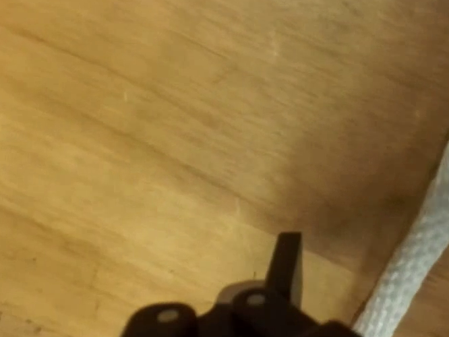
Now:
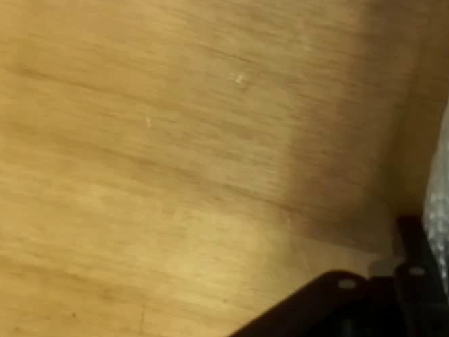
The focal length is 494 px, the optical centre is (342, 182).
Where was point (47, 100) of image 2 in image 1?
[39, 62]
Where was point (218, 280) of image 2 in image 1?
[167, 251]
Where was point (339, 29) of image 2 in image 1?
[307, 42]
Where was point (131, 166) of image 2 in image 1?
[104, 134]
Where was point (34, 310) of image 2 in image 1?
[0, 248]
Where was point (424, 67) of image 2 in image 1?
[380, 89]
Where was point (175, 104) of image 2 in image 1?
[151, 85]
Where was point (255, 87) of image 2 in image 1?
[225, 81]
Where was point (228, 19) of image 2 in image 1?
[209, 16]
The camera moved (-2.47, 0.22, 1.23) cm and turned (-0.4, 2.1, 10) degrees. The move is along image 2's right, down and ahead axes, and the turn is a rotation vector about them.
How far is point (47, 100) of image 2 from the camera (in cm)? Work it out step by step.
Same point in image 1: (39, 62)
Lens distortion: small
Corrected for the turn = (39, 62) rotated by (0.4, -2.1, -10) degrees = (-4, 113)
Disparity in x = -4 - 47 = -51 px
Pixels from centre = -4 - 342 = -346 px
Depth = (focal length × move right - pixels from centre × move ahead) / disparity = (494 × (-2.47) - (-346) × 1.23) / (-51) = (-1220.18 - (-425.58)) / (-51) = -794.6 / (-51) = 15.6 cm
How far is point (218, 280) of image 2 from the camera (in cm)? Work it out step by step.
Same point in image 1: (167, 251)
Lens distortion: small
Corrected for the turn = (167, 251) rotated by (0.4, -2.1, -10) degrees = (161, 280)
Disparity in x = 161 - 218 = -57 px
Pixels from centre = 161 - 342 = -181 px
Depth = (focal length × move right - pixels from centre × move ahead) / disparity = (494 × (-2.47) - (-181) × 1.23) / (-57) = (-1220.18 - (-222.63)) / (-57) = -997.55 / (-57) = 17.5 cm
